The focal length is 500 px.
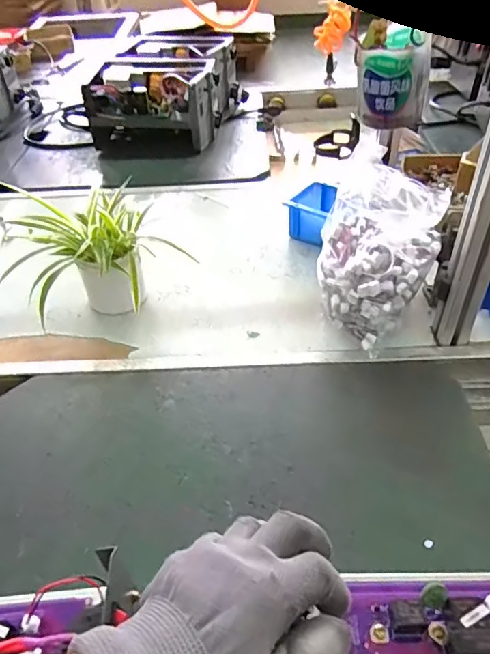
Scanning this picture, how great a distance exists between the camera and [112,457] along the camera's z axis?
58.4 cm

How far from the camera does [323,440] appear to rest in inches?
22.90

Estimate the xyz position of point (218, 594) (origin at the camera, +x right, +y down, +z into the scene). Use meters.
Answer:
(-0.013, 0.130, 0.245)

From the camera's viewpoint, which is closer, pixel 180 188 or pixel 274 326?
pixel 274 326

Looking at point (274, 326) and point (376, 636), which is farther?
point (274, 326)

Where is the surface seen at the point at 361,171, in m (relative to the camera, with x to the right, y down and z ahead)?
(0.155, -0.208, 0.673)

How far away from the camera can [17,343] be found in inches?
29.39

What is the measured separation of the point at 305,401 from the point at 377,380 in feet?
0.331

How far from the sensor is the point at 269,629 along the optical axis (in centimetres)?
23.8

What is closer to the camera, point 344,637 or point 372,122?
point 344,637

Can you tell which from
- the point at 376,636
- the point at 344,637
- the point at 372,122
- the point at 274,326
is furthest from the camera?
the point at 274,326

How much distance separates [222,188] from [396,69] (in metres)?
0.677

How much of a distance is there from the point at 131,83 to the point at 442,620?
1.171 metres

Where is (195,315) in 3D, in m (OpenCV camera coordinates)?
(-0.075, -0.017, 0.762)

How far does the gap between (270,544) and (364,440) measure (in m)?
0.326

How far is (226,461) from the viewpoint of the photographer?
1.870 ft

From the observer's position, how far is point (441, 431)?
0.579 meters

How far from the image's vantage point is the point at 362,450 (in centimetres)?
57.3

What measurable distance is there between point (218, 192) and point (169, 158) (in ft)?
0.640

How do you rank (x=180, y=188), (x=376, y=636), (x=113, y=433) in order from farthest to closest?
(x=180, y=188) → (x=113, y=433) → (x=376, y=636)

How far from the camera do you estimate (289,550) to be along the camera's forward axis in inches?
11.12

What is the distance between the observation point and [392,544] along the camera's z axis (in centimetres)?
49.5

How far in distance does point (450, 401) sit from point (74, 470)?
448 mm
